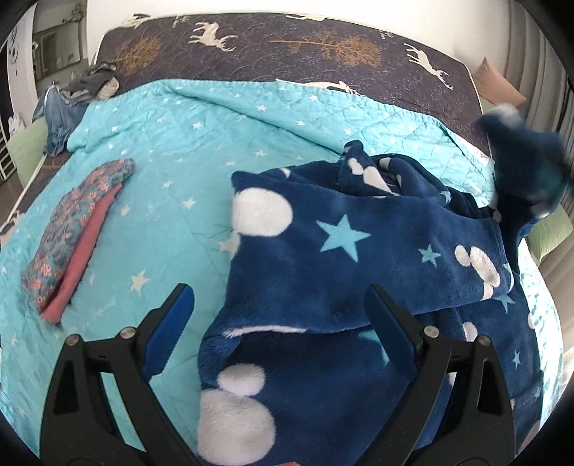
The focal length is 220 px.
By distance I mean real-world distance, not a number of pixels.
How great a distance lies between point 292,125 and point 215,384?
52.6cm

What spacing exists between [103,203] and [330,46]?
35.02 inches

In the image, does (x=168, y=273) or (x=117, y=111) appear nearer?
(x=168, y=273)

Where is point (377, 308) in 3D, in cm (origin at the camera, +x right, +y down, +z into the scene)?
(4.6, 3.8, 9.1)

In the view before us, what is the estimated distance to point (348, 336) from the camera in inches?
5.58

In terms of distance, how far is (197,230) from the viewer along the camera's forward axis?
224 millimetres

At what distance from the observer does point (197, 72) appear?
2.052ft

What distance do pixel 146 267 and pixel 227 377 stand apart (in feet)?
0.449

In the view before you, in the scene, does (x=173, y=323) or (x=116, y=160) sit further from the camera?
(x=116, y=160)

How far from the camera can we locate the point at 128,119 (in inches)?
20.78

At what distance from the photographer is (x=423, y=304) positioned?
0.147 m

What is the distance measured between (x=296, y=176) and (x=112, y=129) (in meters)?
0.655

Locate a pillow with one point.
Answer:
(497, 81)

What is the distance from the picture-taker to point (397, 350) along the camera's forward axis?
6.9 centimetres

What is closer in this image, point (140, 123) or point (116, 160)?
point (116, 160)

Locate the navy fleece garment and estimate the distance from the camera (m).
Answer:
[323, 258], 0.178 m

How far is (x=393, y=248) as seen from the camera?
0.598 feet

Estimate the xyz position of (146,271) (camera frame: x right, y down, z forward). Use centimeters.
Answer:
(-13.1, 4.4, 18.7)

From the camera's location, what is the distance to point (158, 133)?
0.494 meters

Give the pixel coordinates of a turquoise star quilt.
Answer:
(222, 151)
